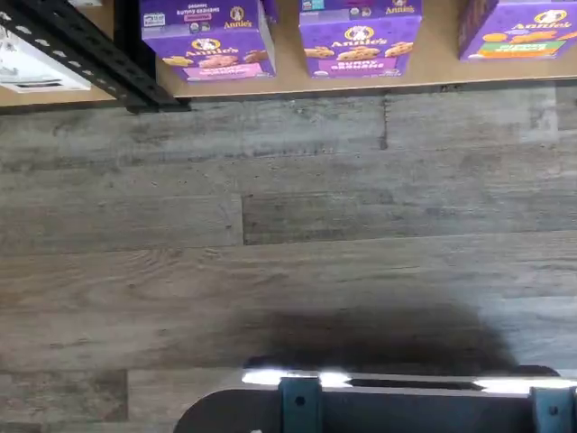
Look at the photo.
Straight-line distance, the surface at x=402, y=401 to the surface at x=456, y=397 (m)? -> 0.051 m
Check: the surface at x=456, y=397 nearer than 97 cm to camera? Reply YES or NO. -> YES
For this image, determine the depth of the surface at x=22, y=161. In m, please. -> 0.924 m
